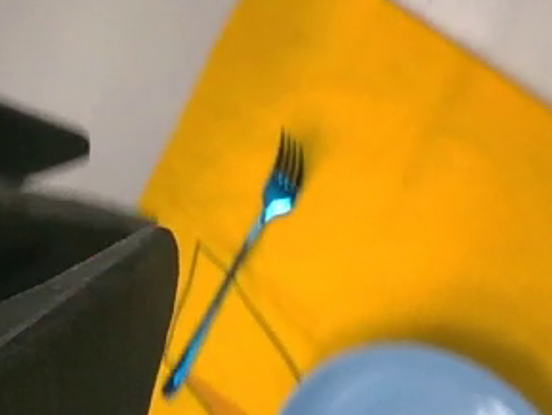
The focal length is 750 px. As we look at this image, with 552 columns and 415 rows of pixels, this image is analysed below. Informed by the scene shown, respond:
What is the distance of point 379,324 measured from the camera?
426mm

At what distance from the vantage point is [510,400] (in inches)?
14.25

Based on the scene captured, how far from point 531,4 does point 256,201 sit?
20.4cm

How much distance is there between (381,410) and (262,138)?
6.78 inches

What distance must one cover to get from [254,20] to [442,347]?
0.221m

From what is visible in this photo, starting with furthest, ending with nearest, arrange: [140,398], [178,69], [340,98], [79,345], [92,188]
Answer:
[92,188]
[178,69]
[340,98]
[140,398]
[79,345]

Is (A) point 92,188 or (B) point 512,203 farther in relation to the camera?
(A) point 92,188

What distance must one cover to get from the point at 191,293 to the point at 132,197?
0.080m

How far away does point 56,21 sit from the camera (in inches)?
22.32

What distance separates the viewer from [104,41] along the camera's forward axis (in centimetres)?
53.9

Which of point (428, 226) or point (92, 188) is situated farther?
point (92, 188)

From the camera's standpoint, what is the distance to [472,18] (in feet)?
1.228

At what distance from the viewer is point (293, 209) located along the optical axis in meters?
0.453

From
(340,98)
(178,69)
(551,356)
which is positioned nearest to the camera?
(551,356)

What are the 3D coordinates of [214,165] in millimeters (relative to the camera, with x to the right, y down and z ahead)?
(-37, -27, 486)

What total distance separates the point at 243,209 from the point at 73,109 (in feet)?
0.554

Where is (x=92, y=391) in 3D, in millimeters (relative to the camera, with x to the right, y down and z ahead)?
(-26, 26, 114)

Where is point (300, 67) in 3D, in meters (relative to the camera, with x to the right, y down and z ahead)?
(0.015, -0.082, 0.439)

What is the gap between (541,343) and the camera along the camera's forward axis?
0.369 metres

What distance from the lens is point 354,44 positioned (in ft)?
1.364

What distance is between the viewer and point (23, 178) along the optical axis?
31.0 cm

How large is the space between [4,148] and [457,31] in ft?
0.733
